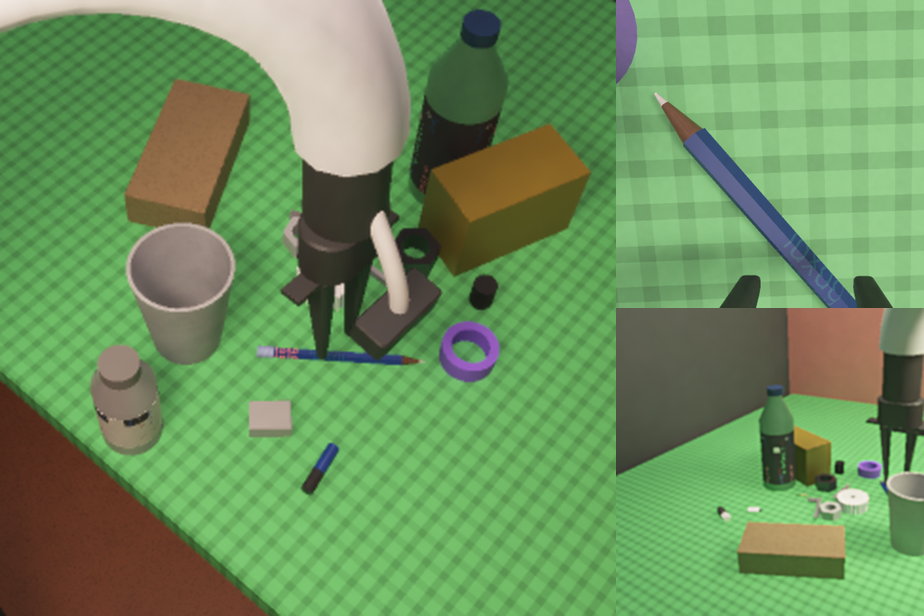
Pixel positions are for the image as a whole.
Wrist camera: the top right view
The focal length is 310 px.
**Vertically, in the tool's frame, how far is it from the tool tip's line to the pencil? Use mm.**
13 mm up

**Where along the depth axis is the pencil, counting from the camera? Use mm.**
107 mm

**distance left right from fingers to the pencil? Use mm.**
14 mm to the left

